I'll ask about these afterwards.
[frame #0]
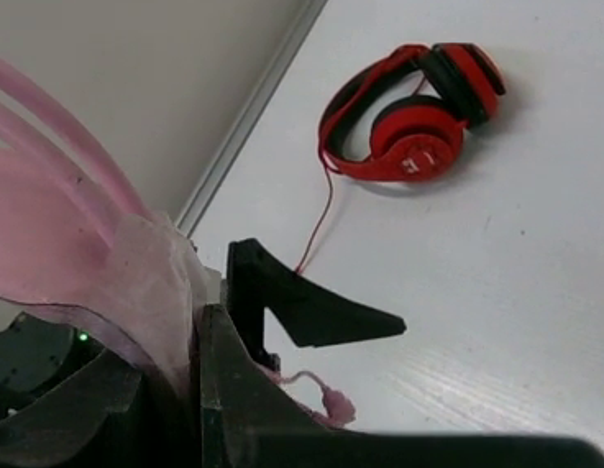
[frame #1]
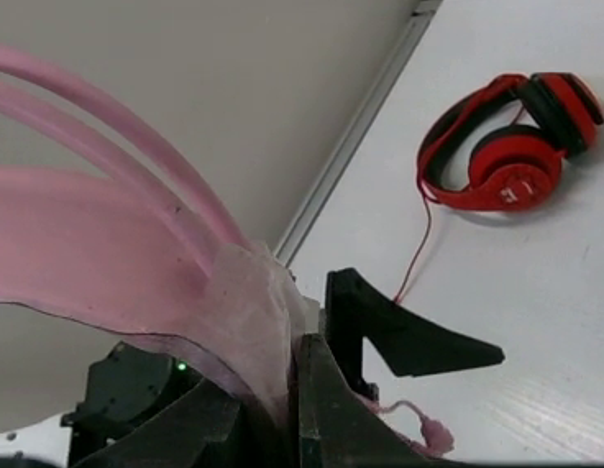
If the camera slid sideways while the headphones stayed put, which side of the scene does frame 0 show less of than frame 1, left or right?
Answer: Left
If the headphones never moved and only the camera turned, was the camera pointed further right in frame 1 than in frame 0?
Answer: No
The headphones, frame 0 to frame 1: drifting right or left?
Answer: Right
